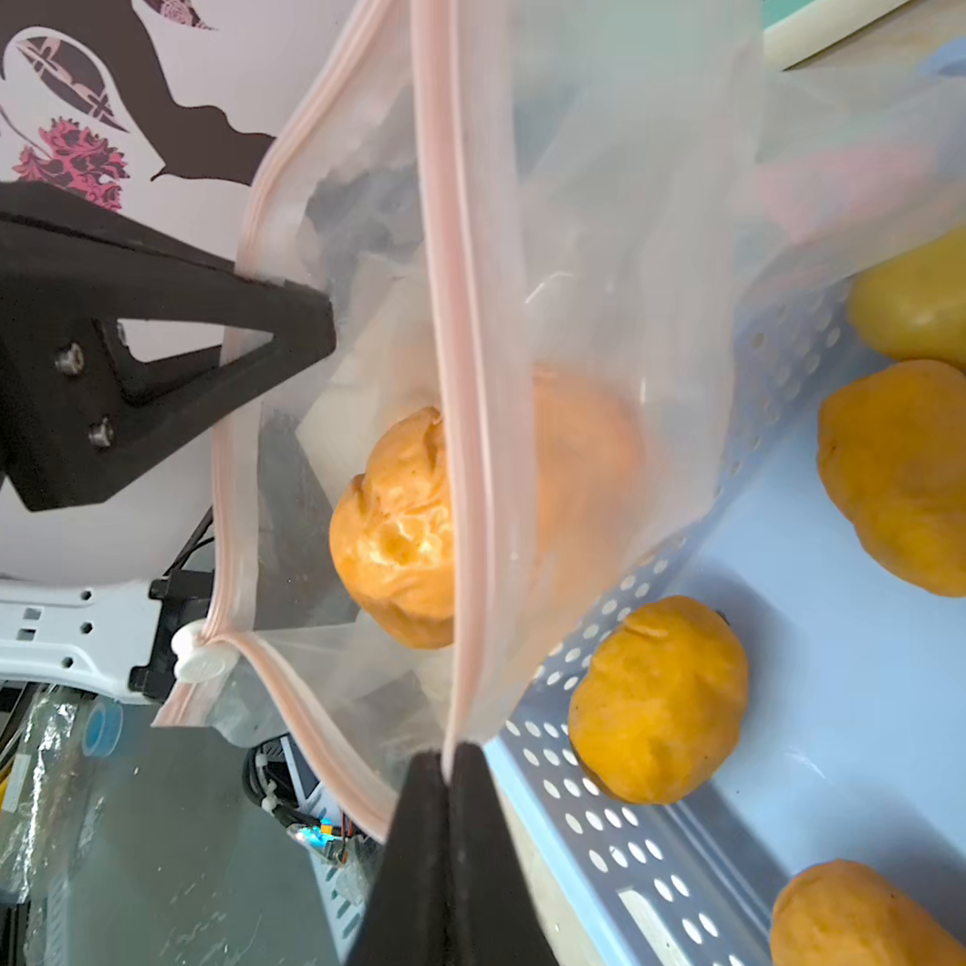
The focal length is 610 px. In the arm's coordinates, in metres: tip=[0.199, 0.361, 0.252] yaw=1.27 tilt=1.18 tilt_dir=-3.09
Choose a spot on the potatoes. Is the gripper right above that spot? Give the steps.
Potatoes: at (932, 477)
Where the gripper would land: (837, 844)
Offset right in the picture: about 0.078 m
Offset up in the picture: about 0.101 m
Picture right, in the arm's axes = (cos(yaw), sin(yaw)) = (cos(1.27), sin(1.27)) = (0.296, 0.955)
Picture up, in the arm's axes = (-sin(yaw), cos(yaw)) = (-0.955, 0.296)
Move = offset right * picture right + offset up * picture up = 0.078 * (0.296, 0.955) + 0.101 * (-0.955, 0.296) = (-0.073, 0.104) m
Goal = tip + move = (0.199, 0.361) + (-0.073, 0.104) = (0.126, 0.465) m
Length of the move = sqrt((-0.073)^2 + 0.104^2) = 0.127 m
Lined up (within 0.02 m)? 0.127 >= 0.02, so no
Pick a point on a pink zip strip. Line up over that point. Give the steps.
Pink zip strip: at (448, 289)
Where the gripper would land: (837, 844)
Offset right in the picture: about 0.029 m (measured parallel to the ground, though from here the point appears left of the landing spot)
Offset up in the picture: about 0.055 m
Picture right, in the arm's axes = (cos(yaw), sin(yaw)) = (cos(1.27), sin(1.27)) = (0.296, 0.955)
Picture up, in the arm's axes = (-sin(yaw), cos(yaw)) = (-0.955, 0.296)
Move = offset right * picture right + offset up * picture up = 0.029 * (0.296, 0.955) + 0.055 * (-0.955, 0.296) = (-0.044, 0.044) m
Goal = tip + move = (0.199, 0.361) + (-0.044, 0.044) = (0.155, 0.405) m
Length of the move = sqrt((-0.044)^2 + 0.044^2) = 0.062 m
Lined up to begin with (within 0.02 m)? 0.062 >= 0.02, so no
